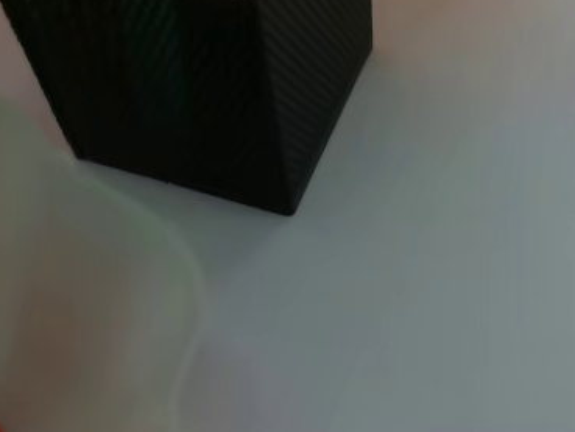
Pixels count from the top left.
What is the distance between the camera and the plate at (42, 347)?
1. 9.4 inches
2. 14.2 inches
1. 9.4 inches
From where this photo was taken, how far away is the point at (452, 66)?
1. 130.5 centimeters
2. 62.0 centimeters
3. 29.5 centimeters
3. 29.5 centimeters
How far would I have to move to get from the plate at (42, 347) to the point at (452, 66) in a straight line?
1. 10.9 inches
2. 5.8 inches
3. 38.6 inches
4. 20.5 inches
2. 5.8 inches
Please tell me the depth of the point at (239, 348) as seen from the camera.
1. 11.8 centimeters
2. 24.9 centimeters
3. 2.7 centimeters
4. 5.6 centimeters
2. 24.9 centimeters
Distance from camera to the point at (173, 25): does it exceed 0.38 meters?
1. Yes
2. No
2. No
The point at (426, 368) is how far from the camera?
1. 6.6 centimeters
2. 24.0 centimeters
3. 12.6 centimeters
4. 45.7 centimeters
2. 24.0 centimeters
